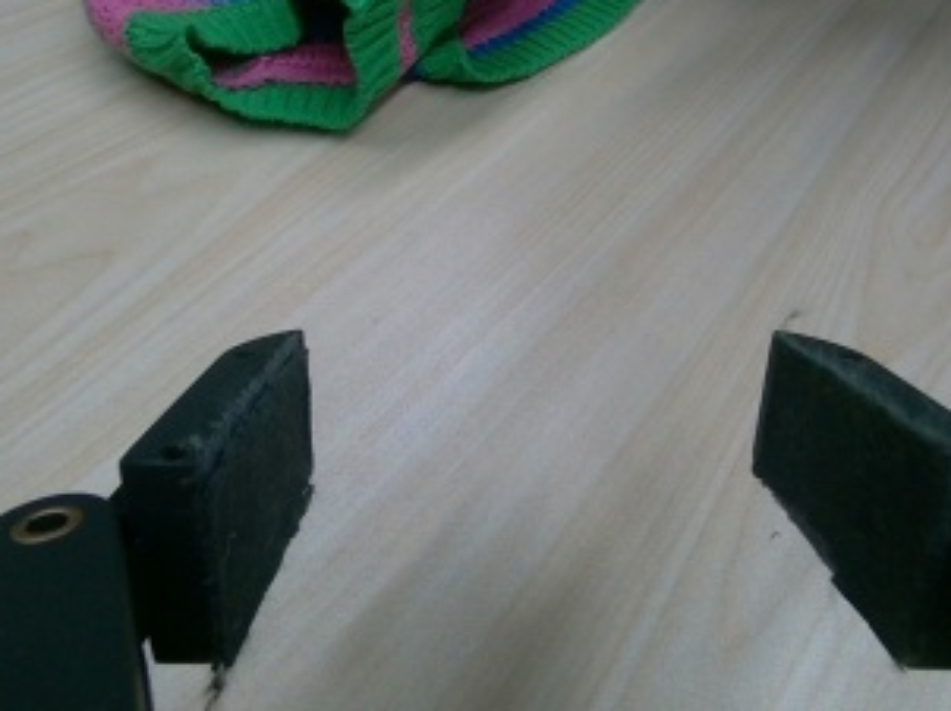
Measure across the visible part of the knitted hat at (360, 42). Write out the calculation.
True size ~ 15.5 cm
Edge pixels: (111, 42), (587, 42)
Size in pixels = 587 - 111 = 476 px
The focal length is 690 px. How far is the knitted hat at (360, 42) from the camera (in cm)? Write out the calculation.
Distance = focal length * true size / size in pixels = 690 * 15.5 / 476 = 22.5 cm
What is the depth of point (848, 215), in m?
0.201
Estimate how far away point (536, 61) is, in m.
0.233
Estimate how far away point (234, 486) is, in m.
0.072
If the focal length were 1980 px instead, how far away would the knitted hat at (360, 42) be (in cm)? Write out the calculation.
Distance = focal length * true size / size in pixels = 1980 * 15.5 / 476 = 64.5 cm
